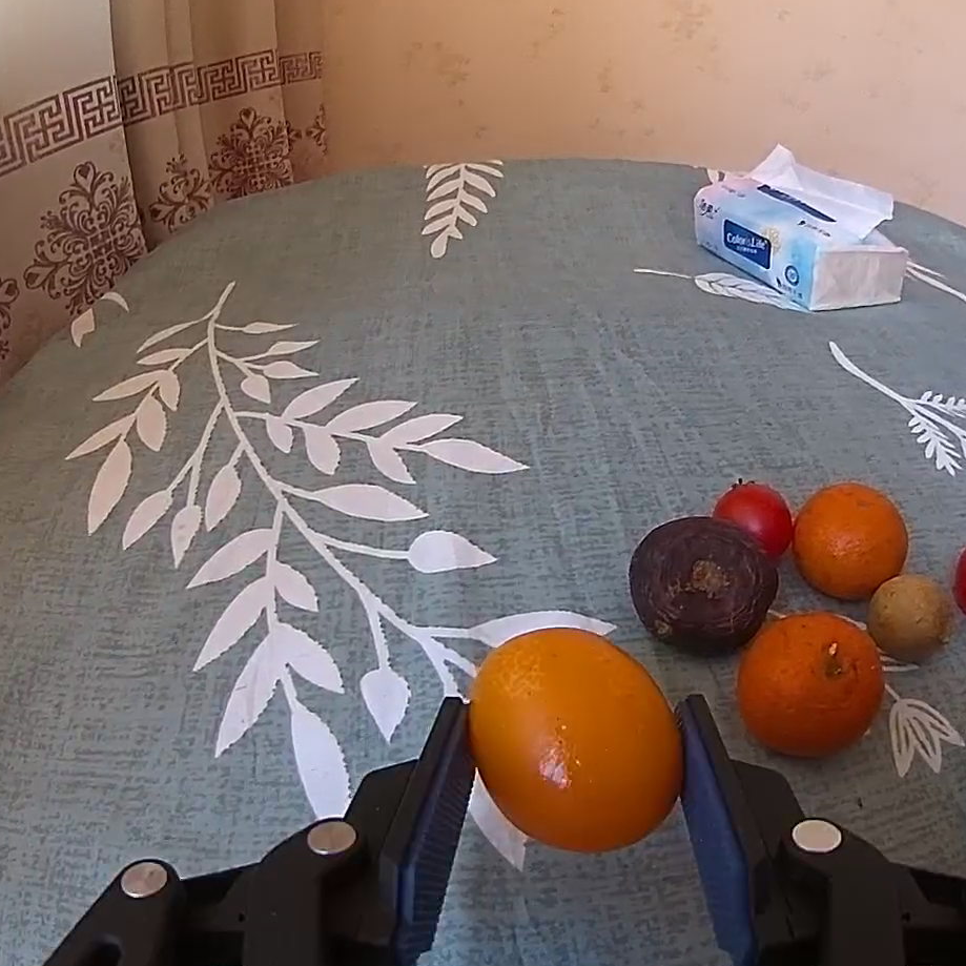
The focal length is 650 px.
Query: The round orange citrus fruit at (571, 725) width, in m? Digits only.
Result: 0.035
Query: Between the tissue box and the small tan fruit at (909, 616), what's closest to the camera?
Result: small tan fruit
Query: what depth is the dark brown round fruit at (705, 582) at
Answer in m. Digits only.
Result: 0.176
